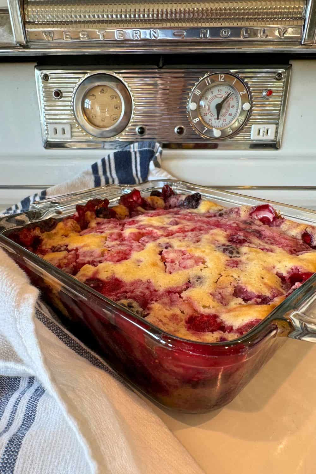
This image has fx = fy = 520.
For this image, determine the depth of the raspberry seen at [204, 323]. Use m.
Answer: It's about 0.378 meters away.
What is the range offset of the clock hand seen at [221, 105] behind pixel [261, 296]? Use m.
Answer: Around 0.216 meters deeper.
Depth to the ribbed chrome panel seen at [162, 102], please. Use m.
Answer: 0.623 meters or so.
Which is nearer to us in this shot, pixel [123, 15] or pixel [272, 187]?
Answer: Pixel [123, 15] is closest.
How far off is the chrome control panel seen at [162, 106] from whoever took this picture? Use m.
Answer: 0.624 meters or so.
Give the 3D distance separating the ribbed chrome panel seen at [162, 102] and the raspberry seen at [204, 323]. Use m.
Answer: Close to 0.334 meters.
Depth reading at pixel [19, 189]? Use m.
Answer: It's roughly 0.658 meters from the lens.
